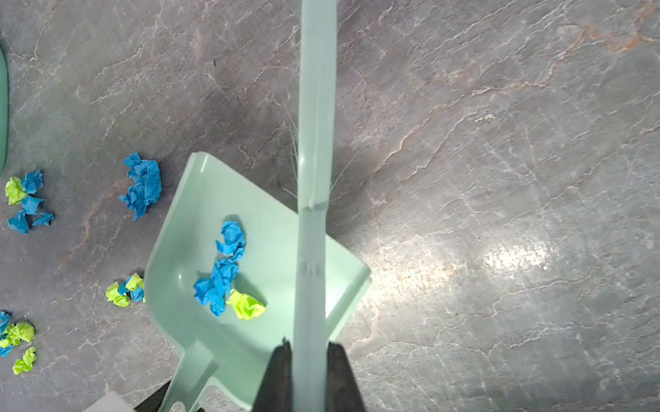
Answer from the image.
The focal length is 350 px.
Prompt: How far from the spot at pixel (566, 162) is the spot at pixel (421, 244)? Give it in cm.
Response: 10.9 cm or so.

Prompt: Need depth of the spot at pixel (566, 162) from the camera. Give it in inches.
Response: Depth: 9.6 in.

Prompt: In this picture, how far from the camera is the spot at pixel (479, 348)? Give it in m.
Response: Around 0.297 m.

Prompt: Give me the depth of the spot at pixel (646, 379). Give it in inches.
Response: Maybe 10.6 in.

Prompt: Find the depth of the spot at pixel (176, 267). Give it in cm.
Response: Roughly 28.1 cm.

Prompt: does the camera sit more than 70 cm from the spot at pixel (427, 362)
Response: no

